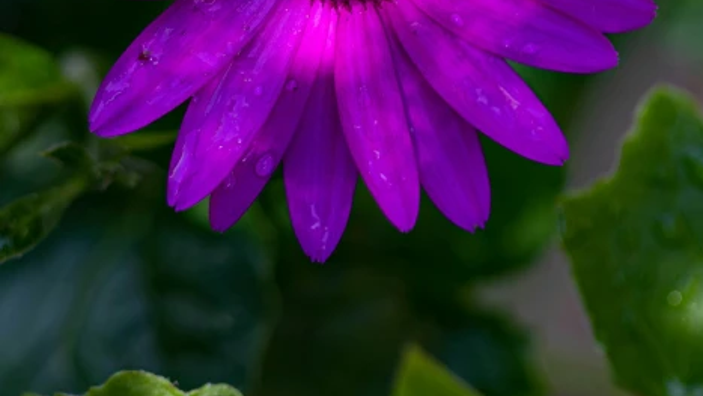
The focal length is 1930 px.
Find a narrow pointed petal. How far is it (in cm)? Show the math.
Position in the image: (321, 170)
Edges: (318, 261), (333, 26)
Span in the image = √((333 - 318)² + (261 - 26)²) = 235 px
True span ≈ 2.1 cm
Depth = focal length · true span / span in the image = 1930 · 2.1 / 235 = 17.2 cm
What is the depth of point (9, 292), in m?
0.207
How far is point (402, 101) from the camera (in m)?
0.173
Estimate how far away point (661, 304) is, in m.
0.203
